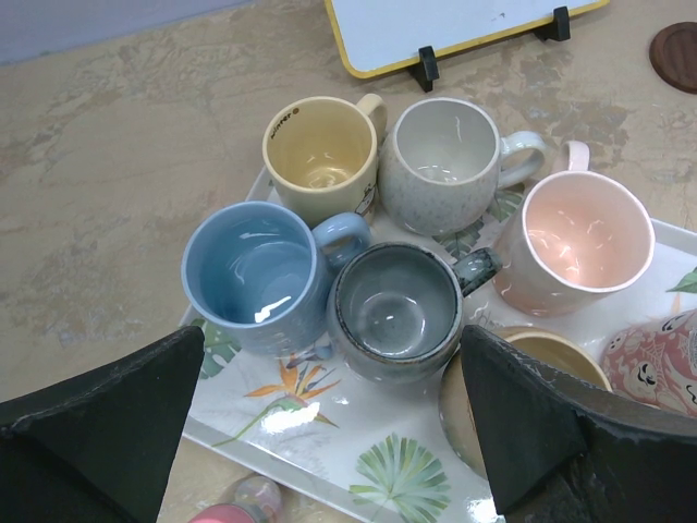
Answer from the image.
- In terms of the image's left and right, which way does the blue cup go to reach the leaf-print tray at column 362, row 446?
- Right.
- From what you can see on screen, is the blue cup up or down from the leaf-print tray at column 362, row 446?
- Up.
